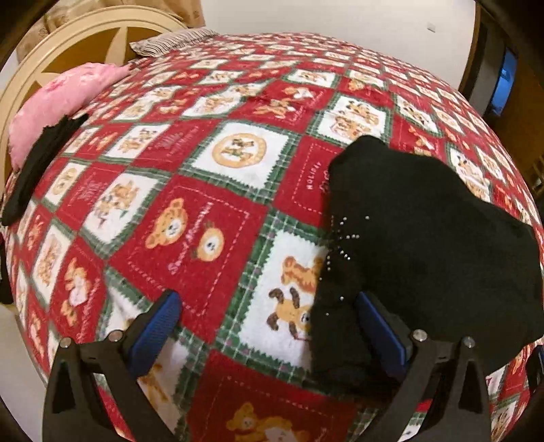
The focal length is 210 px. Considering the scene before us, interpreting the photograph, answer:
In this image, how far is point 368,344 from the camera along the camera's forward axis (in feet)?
0.266

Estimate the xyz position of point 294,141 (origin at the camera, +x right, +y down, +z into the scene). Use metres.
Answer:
(0.027, -0.087, 0.184)

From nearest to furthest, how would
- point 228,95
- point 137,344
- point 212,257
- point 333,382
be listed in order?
point 137,344
point 333,382
point 212,257
point 228,95

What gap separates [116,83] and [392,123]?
86.0 cm

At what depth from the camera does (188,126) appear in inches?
8.56

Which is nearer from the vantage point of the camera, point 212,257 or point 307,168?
point 212,257

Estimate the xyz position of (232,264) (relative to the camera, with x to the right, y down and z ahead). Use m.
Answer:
(-0.020, 0.020, 0.124)

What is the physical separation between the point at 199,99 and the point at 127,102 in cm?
21.8

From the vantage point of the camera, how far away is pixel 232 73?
332 millimetres

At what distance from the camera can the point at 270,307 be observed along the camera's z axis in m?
0.112

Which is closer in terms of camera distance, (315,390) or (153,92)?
(315,390)

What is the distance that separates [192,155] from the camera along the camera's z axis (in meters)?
0.181

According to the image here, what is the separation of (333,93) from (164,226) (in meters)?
0.288

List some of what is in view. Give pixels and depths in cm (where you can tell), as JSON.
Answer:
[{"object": "pink pillow", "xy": [64, 102]}, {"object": "dark garment", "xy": [37, 167]}, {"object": "pants", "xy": [425, 245], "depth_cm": 8.0}]

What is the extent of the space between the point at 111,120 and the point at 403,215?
1.495 feet

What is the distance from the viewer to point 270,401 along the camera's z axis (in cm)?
8.6

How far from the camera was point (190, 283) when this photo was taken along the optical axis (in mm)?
119

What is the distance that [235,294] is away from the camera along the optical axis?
0.116 metres
